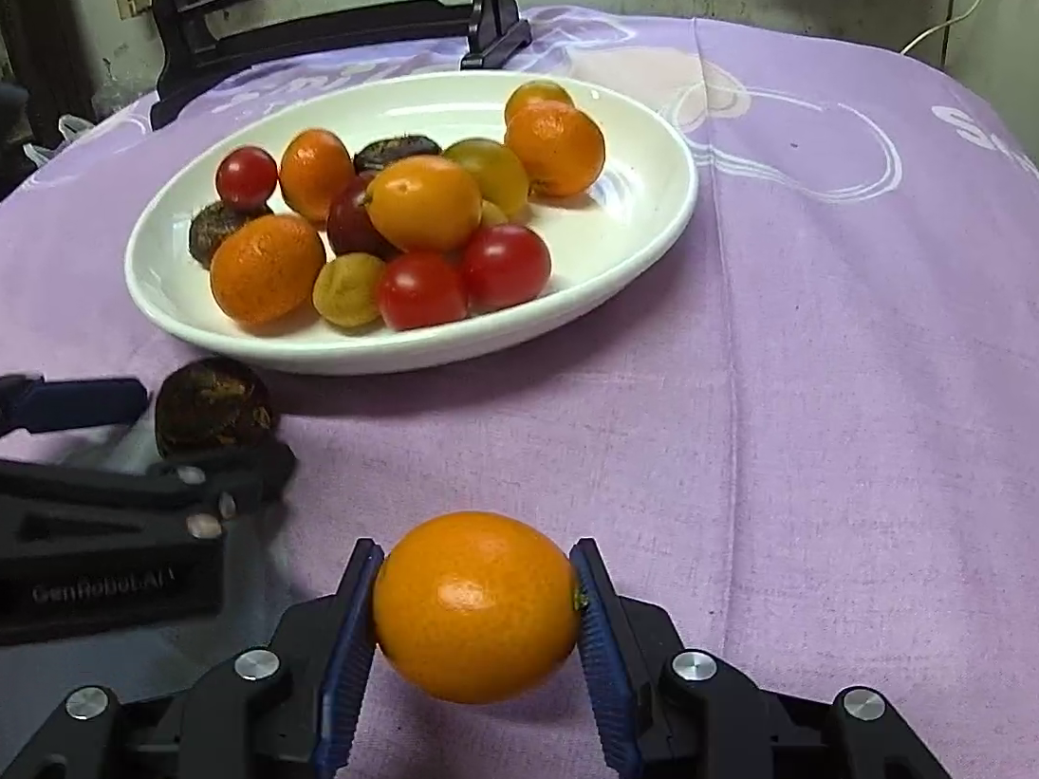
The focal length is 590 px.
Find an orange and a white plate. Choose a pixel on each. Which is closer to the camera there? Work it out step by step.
Orange: at (476, 615), depth ~ 9.2 cm
White plate: at (603, 238), depth ~ 22.8 cm
Comparison: 9.2 < 22.8
Closer: orange
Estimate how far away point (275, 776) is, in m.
0.06
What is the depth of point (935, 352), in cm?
16.5
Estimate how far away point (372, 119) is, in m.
0.32
